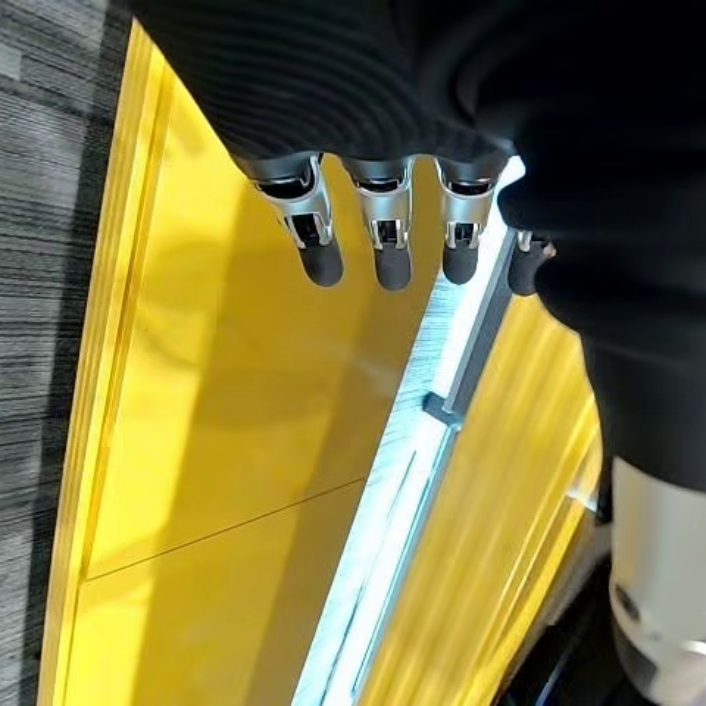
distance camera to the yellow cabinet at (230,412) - 18.9 inches
